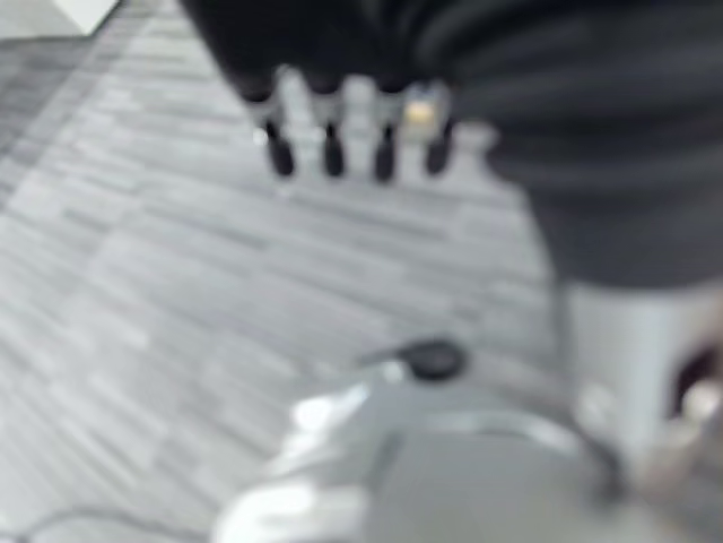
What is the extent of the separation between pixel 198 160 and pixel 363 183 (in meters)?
0.467

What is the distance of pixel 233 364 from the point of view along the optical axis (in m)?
0.685

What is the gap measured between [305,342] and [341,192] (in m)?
0.329

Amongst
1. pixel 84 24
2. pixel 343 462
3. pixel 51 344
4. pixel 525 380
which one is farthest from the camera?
pixel 84 24

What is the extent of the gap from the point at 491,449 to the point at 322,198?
0.664 meters

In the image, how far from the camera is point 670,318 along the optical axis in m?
0.124

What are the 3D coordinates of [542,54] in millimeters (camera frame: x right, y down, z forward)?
(42, -58, 87)

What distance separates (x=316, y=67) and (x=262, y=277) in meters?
0.682

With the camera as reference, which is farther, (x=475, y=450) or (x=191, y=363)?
(x=191, y=363)

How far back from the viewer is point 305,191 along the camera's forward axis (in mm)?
790

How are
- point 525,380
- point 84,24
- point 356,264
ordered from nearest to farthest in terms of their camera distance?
point 525,380
point 356,264
point 84,24

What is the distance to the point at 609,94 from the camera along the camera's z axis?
0.281 feet

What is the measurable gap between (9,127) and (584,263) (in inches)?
70.33

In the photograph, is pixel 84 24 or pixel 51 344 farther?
pixel 84 24

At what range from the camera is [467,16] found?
0.212 ft

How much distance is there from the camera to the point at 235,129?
0.916m

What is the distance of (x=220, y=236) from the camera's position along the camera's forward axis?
31.89 inches

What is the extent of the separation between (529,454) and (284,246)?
2.117 ft

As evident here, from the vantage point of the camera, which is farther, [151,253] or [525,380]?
[151,253]

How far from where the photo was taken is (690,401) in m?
0.147

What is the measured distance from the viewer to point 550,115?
94 millimetres

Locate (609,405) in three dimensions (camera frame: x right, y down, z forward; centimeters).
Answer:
(11.1, 5.3, 16.4)

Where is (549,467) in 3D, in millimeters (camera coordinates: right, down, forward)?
(99, 96, 194)
